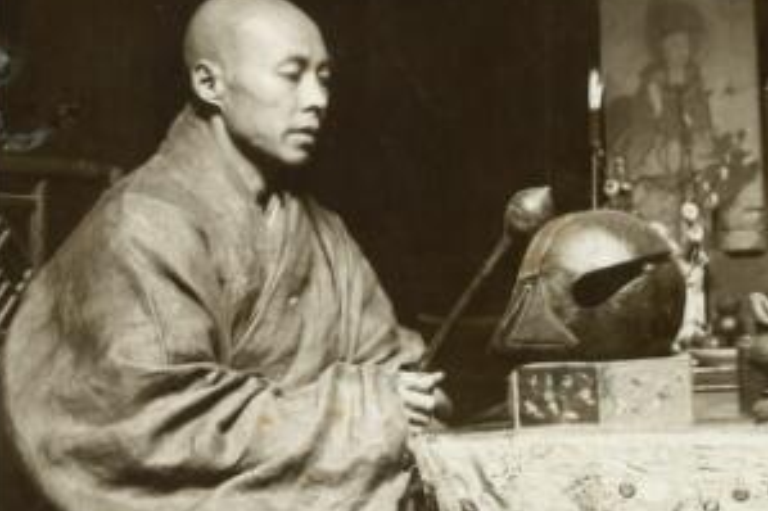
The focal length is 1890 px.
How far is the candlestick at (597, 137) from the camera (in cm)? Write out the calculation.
Edges: (594, 67), (598, 208)
True size ≈ 30.2 cm
Apparent size = √((598 − 594)² + (208 − 67)²) = 141 px
Depth = focal length × true size ÷ apparent size = 1890 × 30.2 ÷ 141 = 404.8 cm
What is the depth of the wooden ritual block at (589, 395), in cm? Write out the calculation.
Edges: (508, 399), (693, 389)
True size ≈ 31.1 cm
Apparent size = √((693 − 508)² + (399 − 389)²) = 185 px
Depth = focal length × true size ÷ apparent size = 1890 × 31.1 ÷ 185 = 317.7 cm
